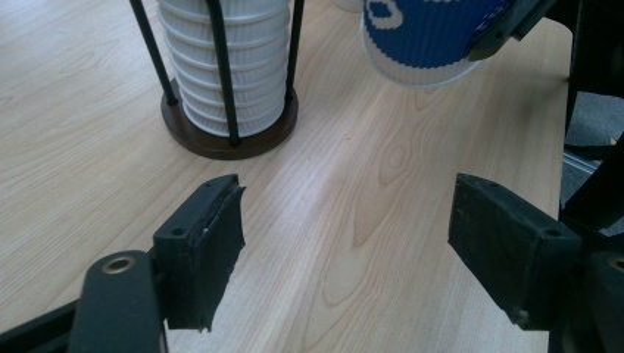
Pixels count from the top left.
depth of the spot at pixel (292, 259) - 20 cm.
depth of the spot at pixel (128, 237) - 20 cm.
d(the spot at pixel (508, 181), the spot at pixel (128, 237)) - 29 cm.
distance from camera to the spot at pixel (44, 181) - 21 cm.
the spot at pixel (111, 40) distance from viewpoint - 30 cm.
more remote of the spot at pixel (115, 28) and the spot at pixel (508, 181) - The spot at pixel (115, 28).
